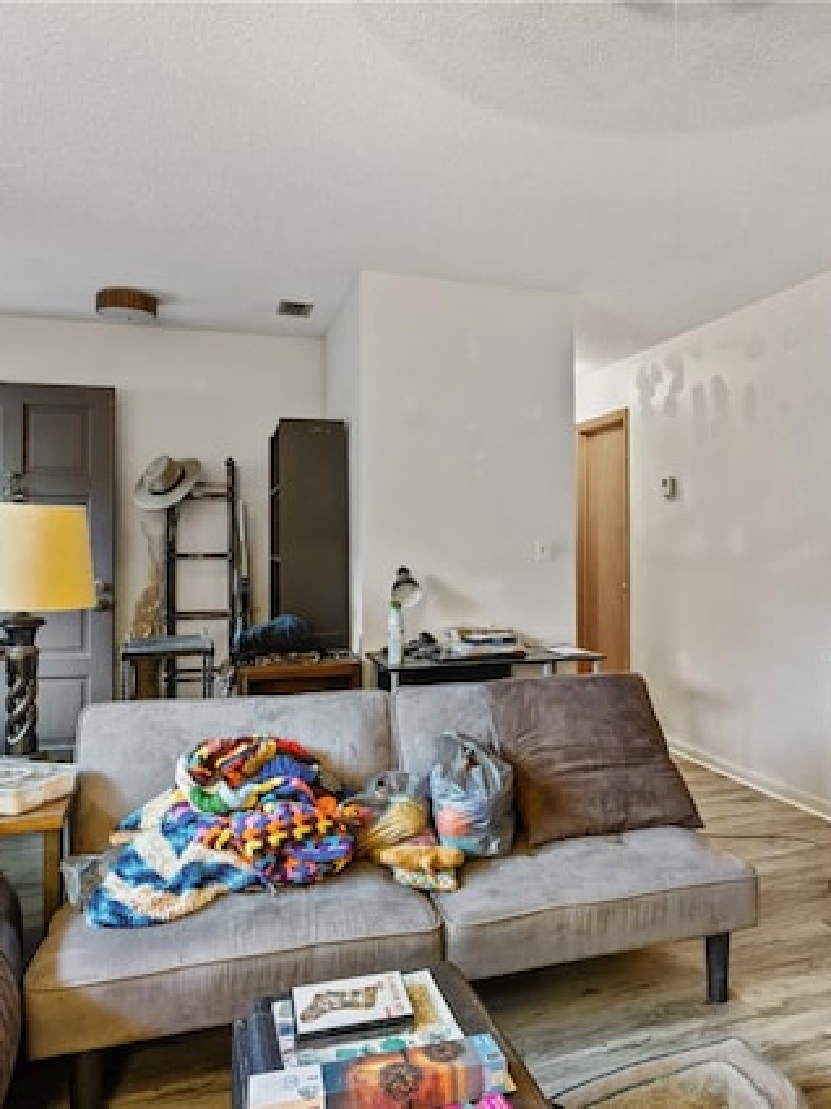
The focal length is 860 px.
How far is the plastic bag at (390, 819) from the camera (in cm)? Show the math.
Edge pixels: (386, 771), (397, 846)
True size: about 20.2 cm
Size in pixels = sqrt((397 - 386)^2 + (846 - 771)^2) = 76 px
Depth = focal length * true size / size in pixels = 860 * 20.2 / 76 = 228.6 cm
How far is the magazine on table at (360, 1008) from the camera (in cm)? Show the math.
Edge pixels: (292, 1015), (409, 995)
True size: about 20.5 cm
Size in pixels = sqrt((409 - 292)^2 + (1015 - 995)^2) = 119 px
Depth = focal length * true size / size in pixels = 860 * 20.5 / 119 = 148.2 cm
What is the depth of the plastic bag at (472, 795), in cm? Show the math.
Edge pixels: (472, 736), (472, 859)
True size: about 32.6 cm
Size in pixels = 859 - 736 = 123 px
Depth = focal length * true size / size in pixels = 860 * 32.6 / 123 = 227.9 cm
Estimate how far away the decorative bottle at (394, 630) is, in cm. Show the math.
Edge pixels: (396, 602), (394, 667)
True size: about 27.4 cm
Size in pixels = sqrt((396 - 394)^2 + (667 - 602)^2) = 65 px
Depth = focal length * true size / size in pixels = 860 * 27.4 / 65 = 362.5 cm
